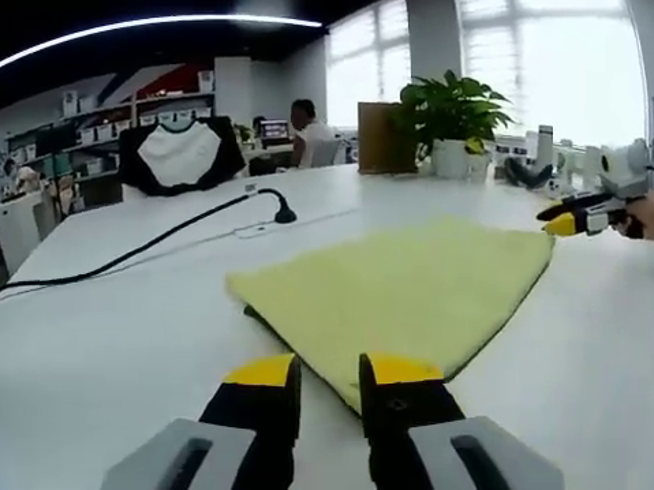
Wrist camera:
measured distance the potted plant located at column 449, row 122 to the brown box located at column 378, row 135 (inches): 9.8
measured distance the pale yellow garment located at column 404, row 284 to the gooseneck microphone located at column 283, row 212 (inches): 10.6
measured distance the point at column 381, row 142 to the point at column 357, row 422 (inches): 36.4
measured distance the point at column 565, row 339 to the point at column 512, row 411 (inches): 3.7
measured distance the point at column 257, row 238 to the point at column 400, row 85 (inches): 123.2
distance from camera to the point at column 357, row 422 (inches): 5.4
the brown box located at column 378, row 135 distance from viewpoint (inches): 36.1
